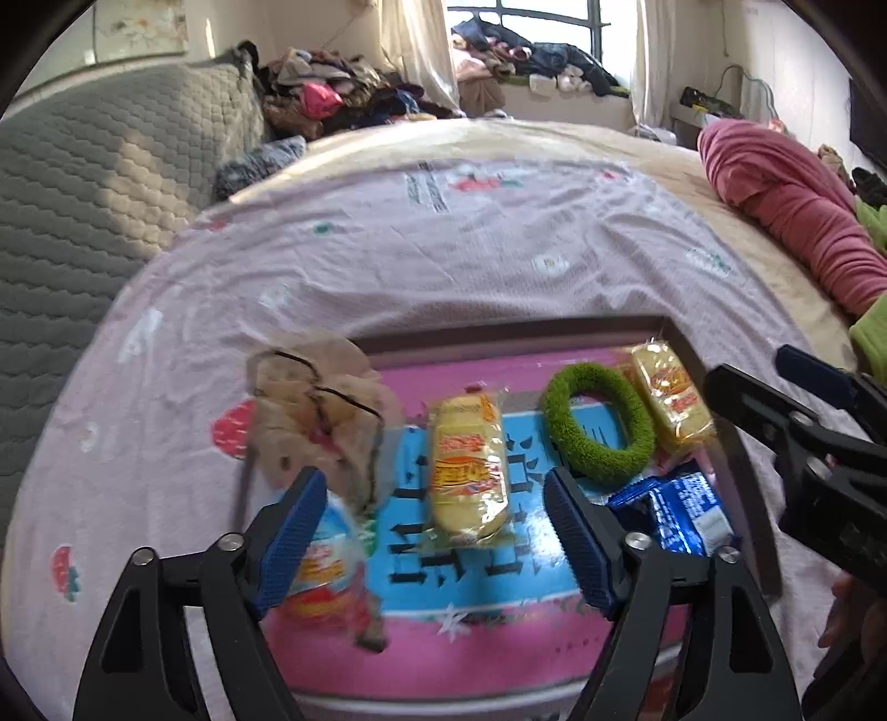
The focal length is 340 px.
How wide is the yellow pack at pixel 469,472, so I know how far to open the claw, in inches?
1.6 inches
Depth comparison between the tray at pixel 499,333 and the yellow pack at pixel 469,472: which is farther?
The tray
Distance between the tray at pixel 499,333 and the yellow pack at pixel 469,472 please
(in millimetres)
109 millimetres
